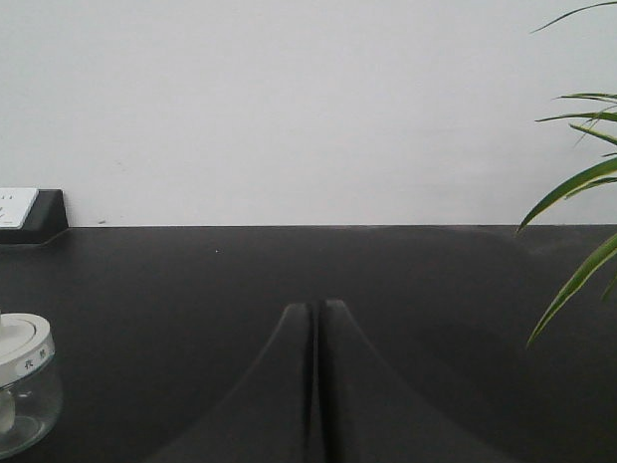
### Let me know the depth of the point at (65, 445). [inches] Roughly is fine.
15 inches

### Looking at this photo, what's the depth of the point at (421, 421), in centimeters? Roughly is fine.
7 centimeters

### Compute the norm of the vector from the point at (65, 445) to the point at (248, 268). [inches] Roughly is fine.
14 inches

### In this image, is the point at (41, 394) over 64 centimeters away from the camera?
nope

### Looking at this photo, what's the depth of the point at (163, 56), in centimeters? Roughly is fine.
78 centimeters

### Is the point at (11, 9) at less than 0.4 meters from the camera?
nope

